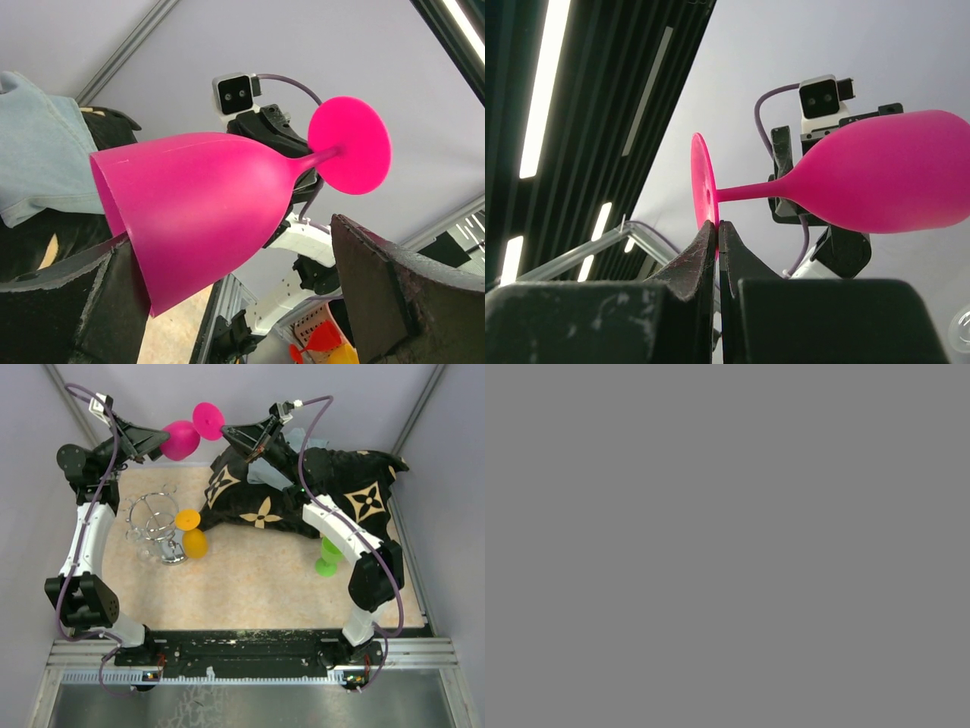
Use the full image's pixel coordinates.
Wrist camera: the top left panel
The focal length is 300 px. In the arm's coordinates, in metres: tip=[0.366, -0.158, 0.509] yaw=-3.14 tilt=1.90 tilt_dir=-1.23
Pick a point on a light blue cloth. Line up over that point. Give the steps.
Light blue cloth: pixel (38, 144)
Where the gripper would land: (248, 220)
Offset right in the image ≈ -0.203 m
Offset up in the image ≈ 0.298 m
Image right, in the arm's axes = (cos(yaw), sin(yaw)) = (cos(-3.14), sin(-3.14)) = (-1.000, -0.002)
Image up, in the arm's axes = (-sin(yaw), cos(yaw)) = (0.002, -1.000)
Move = offset right · image right + offset up · image up = -0.203 · (-1.000, -0.002) + 0.298 · (0.002, -1.000) = (0.204, -0.298) m
Target = tip + move = (0.366, -0.158) + (0.204, -0.298) = (0.570, -0.456) m
Distance to move = √(0.204² + (-0.298)²) = 0.361 m
Lined up before moving (within 0.02 m)? 0.361 ≥ 0.02, so no
